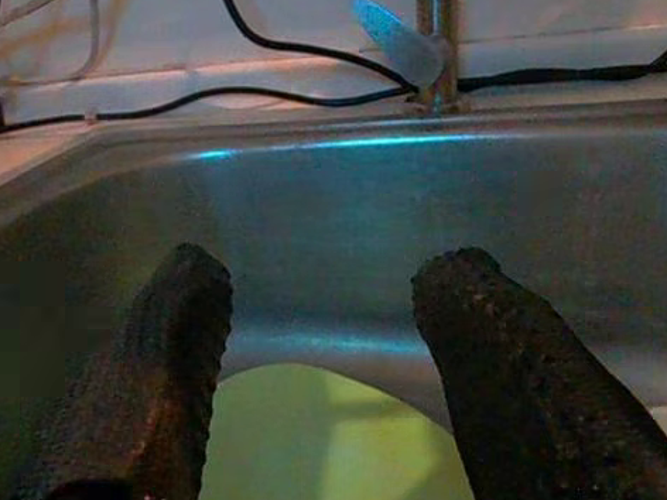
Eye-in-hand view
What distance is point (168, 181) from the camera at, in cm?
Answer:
38.5 cm
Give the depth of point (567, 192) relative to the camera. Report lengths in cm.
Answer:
35.3 cm
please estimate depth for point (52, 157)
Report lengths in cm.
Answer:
40.0 cm
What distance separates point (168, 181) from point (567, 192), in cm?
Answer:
25.9 cm
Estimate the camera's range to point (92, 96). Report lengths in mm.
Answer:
482 mm
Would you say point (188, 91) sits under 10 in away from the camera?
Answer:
No
